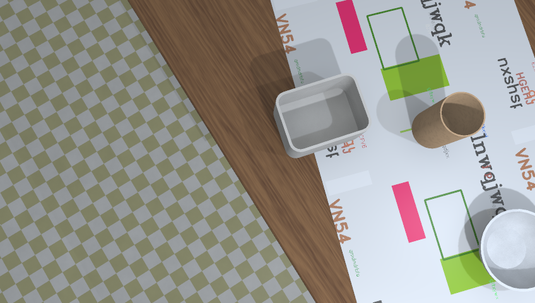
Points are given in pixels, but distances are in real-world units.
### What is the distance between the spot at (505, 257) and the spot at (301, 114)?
Approx. 12 inches.

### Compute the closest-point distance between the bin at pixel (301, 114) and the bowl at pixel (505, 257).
Approx. 7 inches.

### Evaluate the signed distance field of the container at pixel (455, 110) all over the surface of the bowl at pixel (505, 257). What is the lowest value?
Approx. 4 inches.

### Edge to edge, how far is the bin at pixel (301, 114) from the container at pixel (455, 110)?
Approx. 3 inches.

